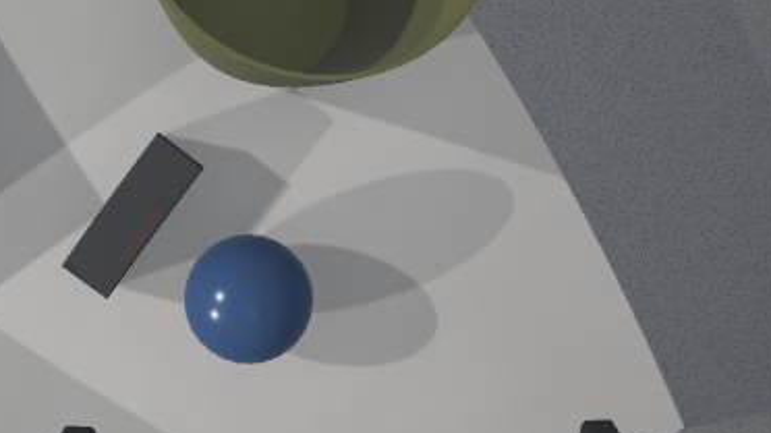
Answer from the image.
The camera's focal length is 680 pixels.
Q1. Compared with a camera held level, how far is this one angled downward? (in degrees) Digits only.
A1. 72

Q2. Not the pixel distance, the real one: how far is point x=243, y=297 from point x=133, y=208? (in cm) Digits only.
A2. 5.2

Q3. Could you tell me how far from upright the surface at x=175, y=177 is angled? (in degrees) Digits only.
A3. 90

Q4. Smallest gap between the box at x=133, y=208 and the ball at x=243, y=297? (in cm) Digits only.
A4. 1.8

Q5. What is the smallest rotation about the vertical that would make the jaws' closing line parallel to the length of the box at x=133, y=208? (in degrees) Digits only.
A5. 50

